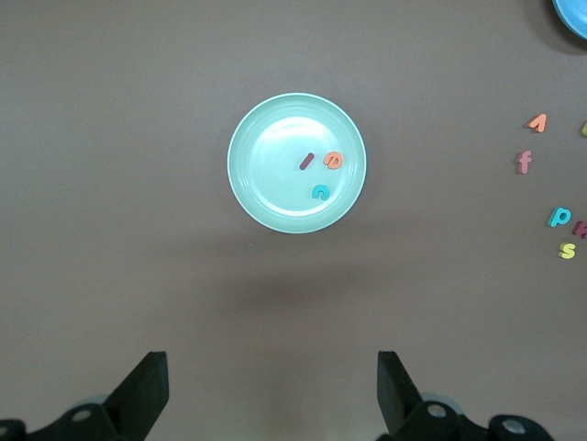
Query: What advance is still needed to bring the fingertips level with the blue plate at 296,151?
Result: 0.371 metres
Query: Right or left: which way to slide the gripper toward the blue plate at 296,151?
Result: right
